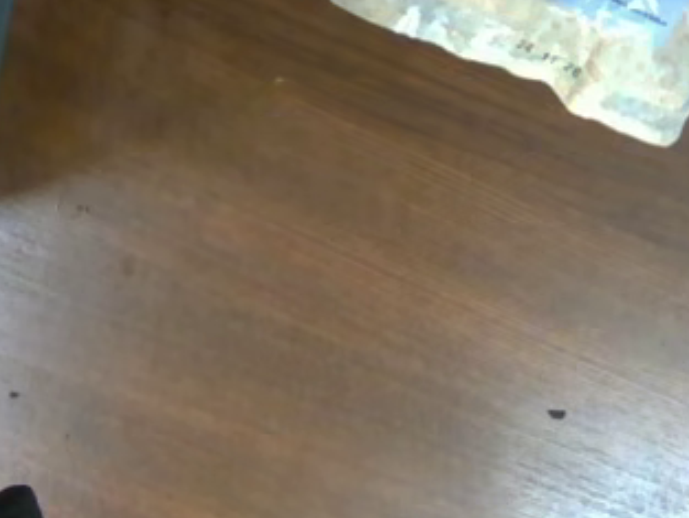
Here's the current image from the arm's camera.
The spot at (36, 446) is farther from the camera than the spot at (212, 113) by 2.6 in.
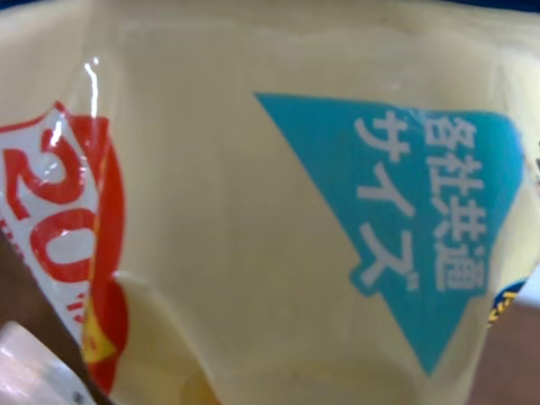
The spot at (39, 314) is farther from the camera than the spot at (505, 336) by 4.2 in.
